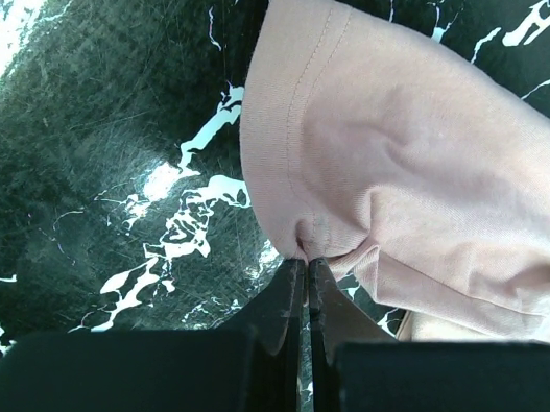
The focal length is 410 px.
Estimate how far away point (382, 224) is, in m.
0.18
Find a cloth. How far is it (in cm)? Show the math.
Pixel: (448, 188)
Endpoints: (399, 307), (527, 104)
Apparent size = sqrt((527 - 399)^2 + (307 - 104)^2) = 240 px
Physical size ≈ 10.8 cm
Depth = focal length * physical size / apparent size = 410 * 10.8 / 240 = 18.4 cm
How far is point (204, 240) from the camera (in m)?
0.18
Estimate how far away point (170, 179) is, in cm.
16.3
